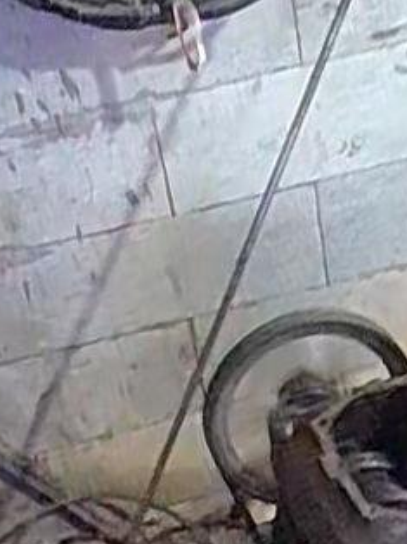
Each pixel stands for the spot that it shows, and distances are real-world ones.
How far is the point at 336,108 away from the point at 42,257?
0.530m

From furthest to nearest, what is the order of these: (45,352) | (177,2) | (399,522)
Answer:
(45,352)
(177,2)
(399,522)

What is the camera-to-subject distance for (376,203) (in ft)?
5.665

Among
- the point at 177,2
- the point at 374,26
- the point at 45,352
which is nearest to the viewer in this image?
the point at 177,2

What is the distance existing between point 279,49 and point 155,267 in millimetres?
419

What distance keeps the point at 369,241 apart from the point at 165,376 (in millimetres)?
431

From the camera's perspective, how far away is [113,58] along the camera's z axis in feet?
4.828

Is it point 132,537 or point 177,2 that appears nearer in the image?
point 177,2

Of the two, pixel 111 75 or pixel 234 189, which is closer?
pixel 111 75

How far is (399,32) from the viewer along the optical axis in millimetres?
1589

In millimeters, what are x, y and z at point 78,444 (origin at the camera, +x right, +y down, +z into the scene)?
(-229, 316, 1846)

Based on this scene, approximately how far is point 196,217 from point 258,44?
12.28 inches

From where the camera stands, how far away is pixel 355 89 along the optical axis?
1609mm

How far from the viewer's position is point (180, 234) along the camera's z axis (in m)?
1.690

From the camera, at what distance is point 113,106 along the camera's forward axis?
153.8cm

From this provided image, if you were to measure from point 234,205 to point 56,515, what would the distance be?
0.679 m

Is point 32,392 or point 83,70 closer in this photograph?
point 83,70

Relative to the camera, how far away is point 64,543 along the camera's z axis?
1.883 m

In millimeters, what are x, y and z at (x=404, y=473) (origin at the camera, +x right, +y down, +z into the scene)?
(181, 182, 899)

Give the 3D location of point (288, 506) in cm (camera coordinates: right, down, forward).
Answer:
(8.7, 24.0, 101.9)

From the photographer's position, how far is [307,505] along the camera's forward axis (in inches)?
39.39

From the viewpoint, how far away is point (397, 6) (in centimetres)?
156.1

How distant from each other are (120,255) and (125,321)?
12.9cm
